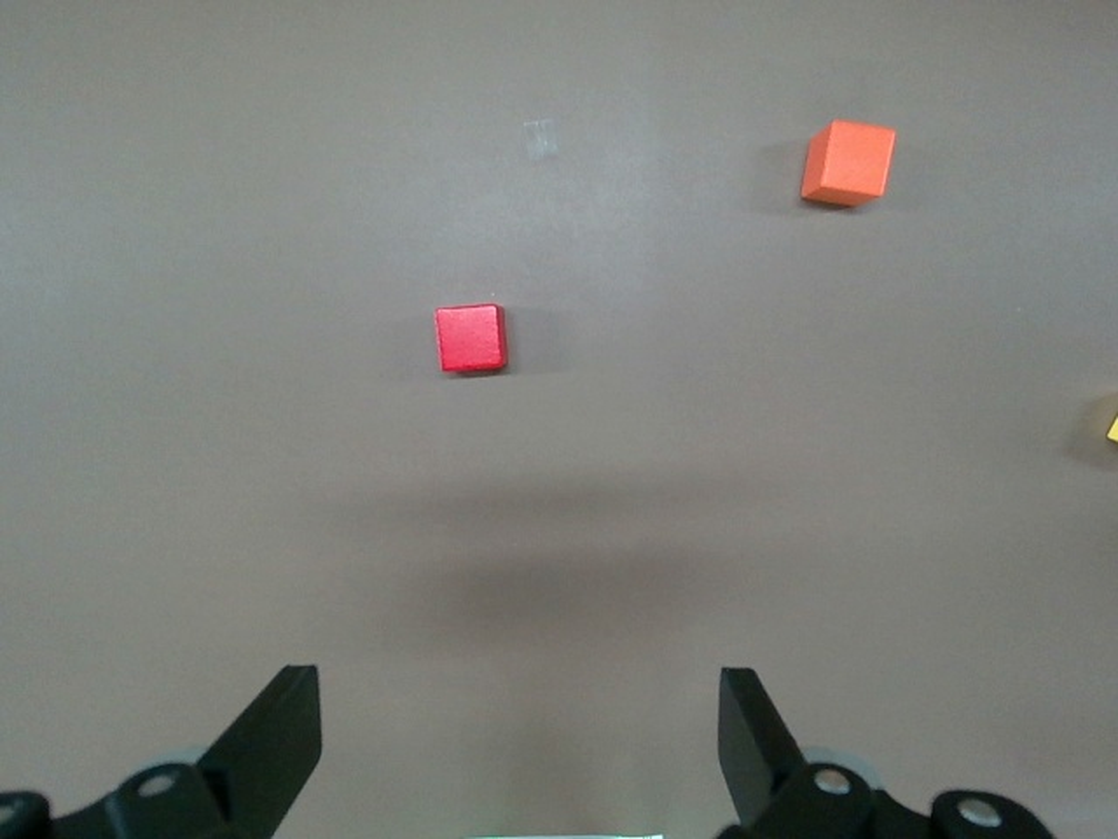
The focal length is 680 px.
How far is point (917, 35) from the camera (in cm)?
53.3
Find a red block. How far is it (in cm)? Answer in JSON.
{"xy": [470, 338], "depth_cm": 53.2}
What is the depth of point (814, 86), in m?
0.539
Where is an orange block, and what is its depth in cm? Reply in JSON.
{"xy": [846, 161], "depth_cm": 51.0}
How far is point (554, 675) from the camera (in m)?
0.618
